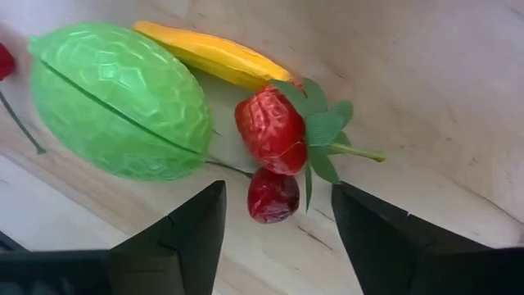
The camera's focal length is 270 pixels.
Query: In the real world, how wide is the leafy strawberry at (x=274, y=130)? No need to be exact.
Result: 0.02 m
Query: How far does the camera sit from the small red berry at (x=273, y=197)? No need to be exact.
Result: 0.10 m
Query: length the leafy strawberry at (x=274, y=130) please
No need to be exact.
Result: 0.03 m
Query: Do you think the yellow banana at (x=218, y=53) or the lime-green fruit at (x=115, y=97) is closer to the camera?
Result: the lime-green fruit
